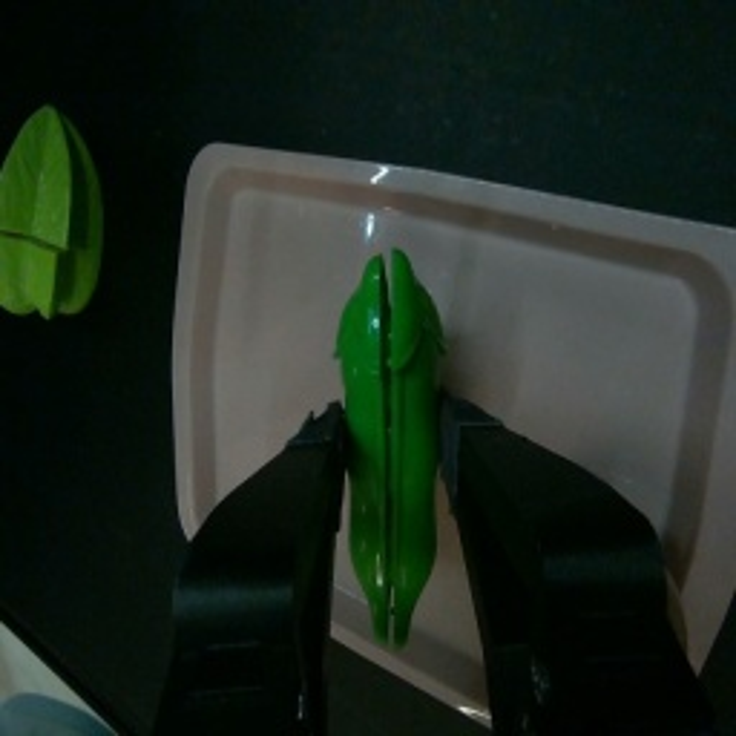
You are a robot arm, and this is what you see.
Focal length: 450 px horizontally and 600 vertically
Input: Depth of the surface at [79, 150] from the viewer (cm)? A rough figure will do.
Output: It's roughly 22 cm from the lens.
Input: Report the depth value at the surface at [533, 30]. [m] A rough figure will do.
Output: Its depth is about 0.15 m.
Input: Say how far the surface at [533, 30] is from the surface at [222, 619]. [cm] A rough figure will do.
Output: Just about 16 cm.
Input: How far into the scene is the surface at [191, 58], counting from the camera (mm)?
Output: About 209 mm.
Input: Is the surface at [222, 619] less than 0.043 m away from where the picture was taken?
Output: No.
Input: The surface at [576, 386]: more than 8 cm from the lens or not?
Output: Yes.
